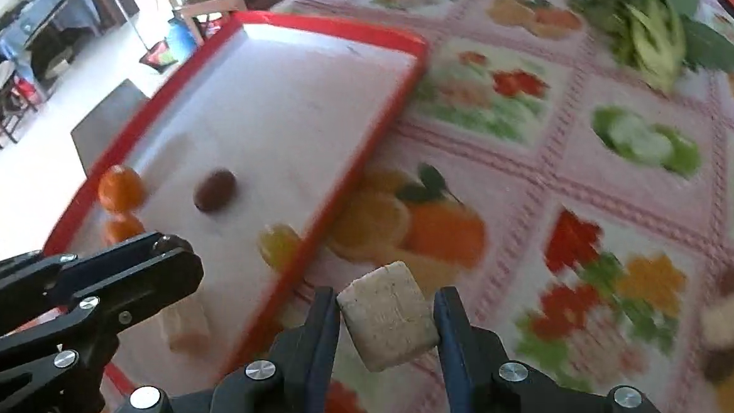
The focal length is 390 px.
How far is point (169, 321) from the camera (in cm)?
17.2
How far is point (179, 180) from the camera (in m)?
0.258
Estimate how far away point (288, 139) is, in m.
0.261
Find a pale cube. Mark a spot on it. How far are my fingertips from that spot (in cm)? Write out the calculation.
Where the fingertips would meet: pixel (384, 305), depth: about 12.9 cm
Pale cube: pixel (388, 324), depth: about 10.3 cm
Ahead = object depth - fingertip depth = 10.3 - 12.9 = -2.6 cm
Right of the fingertips: about 0.1 cm
Down from the fingertips: about -0.2 cm
Total distance = sqrt(ahead^2 + right^2 + down^2) = sqrt((-2.6)^2 + 0.1^2 + (-0.2)^2) = 2.6 cm
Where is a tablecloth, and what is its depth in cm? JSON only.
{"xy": [605, 170], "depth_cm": 20.9}
